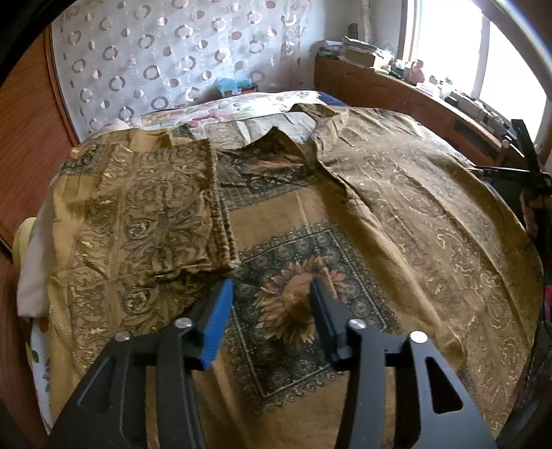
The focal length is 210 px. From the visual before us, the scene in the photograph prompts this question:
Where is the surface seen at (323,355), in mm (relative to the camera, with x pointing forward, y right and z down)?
(102, 29, 67)

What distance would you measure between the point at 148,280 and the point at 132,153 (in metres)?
0.16

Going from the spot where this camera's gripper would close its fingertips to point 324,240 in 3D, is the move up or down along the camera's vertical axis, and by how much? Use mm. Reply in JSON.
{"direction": "up", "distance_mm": 30}

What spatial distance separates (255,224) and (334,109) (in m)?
0.28

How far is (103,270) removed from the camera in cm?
11.9

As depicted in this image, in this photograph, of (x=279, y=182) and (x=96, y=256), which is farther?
(x=279, y=182)

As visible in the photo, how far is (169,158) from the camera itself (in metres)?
0.21

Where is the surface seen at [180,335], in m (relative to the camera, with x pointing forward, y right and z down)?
(0.067, -0.033, 0.037)

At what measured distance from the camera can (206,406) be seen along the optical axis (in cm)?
8.1

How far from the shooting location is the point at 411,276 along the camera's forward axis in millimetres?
128

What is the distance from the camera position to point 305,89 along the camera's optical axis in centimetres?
182.4

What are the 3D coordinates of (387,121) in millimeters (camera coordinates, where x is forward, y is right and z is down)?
(304, 210, -201)

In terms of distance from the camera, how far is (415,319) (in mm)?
108

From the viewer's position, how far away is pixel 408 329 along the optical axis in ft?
0.34

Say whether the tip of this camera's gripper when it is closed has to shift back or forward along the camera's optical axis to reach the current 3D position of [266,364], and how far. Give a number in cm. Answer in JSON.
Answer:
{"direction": "back", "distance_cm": 3.2}

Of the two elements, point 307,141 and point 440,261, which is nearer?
point 440,261

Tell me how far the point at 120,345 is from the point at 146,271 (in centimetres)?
7.8

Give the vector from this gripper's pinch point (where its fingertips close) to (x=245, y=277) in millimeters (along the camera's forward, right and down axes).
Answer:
(0, -15, -7)

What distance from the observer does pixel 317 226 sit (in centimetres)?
15.5

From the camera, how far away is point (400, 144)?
0.826ft

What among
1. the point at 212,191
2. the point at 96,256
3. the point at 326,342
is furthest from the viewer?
the point at 212,191

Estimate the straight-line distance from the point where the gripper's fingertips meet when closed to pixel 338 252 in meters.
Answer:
0.05

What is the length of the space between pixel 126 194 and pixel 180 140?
4.20 inches

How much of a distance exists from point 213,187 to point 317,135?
0.14 m

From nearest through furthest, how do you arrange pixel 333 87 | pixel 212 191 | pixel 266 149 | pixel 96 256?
pixel 96 256 → pixel 212 191 → pixel 266 149 → pixel 333 87

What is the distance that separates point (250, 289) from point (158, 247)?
74mm

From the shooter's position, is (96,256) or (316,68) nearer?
(96,256)
